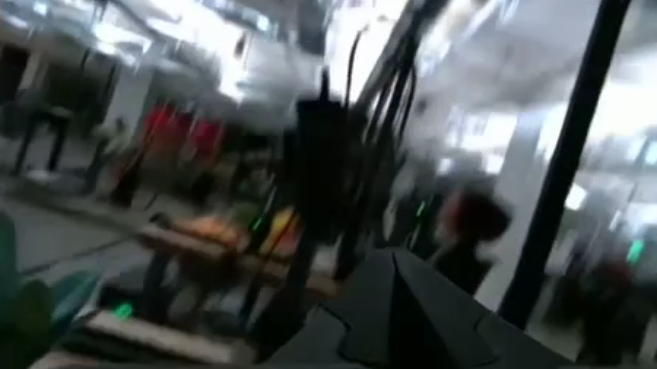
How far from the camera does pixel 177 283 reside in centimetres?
193.1

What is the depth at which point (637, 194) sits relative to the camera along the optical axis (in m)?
3.711

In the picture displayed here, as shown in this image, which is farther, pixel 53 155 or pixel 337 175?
pixel 53 155

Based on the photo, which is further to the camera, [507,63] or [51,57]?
[51,57]

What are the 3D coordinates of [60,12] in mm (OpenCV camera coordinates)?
(-2674, -1725, 4890)

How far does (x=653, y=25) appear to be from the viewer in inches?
116.83

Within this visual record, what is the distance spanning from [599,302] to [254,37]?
399.5cm

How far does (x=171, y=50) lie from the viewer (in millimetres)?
4891

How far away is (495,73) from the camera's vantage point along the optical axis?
386.3 centimetres

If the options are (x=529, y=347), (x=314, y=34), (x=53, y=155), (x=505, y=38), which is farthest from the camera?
(x=53, y=155)

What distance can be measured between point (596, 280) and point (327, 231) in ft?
13.070

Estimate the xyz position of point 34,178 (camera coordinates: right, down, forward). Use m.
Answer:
(-3.047, -0.059, 5.064)

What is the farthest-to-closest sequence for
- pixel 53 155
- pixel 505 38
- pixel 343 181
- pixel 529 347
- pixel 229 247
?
1. pixel 53 155
2. pixel 505 38
3. pixel 229 247
4. pixel 343 181
5. pixel 529 347

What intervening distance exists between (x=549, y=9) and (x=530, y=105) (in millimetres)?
847

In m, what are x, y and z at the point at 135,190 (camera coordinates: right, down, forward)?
(-1.989, 0.062, 4.997)

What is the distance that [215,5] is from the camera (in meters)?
4.744

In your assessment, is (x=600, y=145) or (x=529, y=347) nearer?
(x=529, y=347)

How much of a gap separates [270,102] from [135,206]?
1.775 m

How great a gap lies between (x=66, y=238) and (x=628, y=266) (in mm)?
4721

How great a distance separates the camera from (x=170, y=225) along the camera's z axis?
1.998 meters

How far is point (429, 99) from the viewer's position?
414.5 cm

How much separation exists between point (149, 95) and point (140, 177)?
84.1cm

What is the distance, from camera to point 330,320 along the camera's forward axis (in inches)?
2.75
